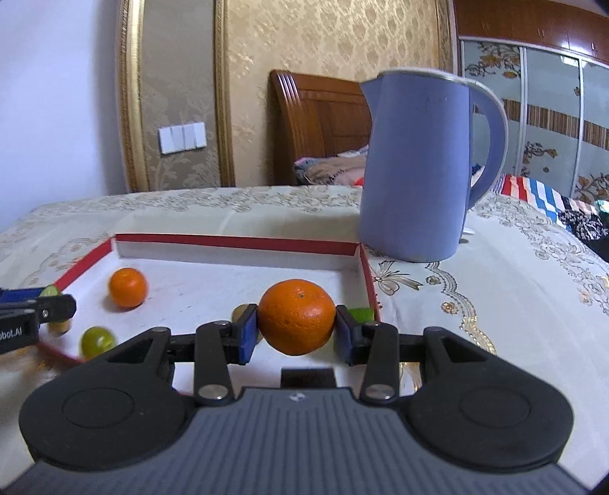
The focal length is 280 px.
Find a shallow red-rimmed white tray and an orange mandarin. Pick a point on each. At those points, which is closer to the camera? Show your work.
Shallow red-rimmed white tray: pixel (236, 241), depth ≈ 31.1 cm
Orange mandarin: pixel (297, 316), depth ≈ 12.1 cm
Depths: 12.1 < 31.1
Closer to the camera: orange mandarin
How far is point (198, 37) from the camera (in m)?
0.789
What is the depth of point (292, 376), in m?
0.152
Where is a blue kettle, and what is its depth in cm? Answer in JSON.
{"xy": [419, 168], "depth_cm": 29.6}
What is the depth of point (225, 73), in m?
0.903
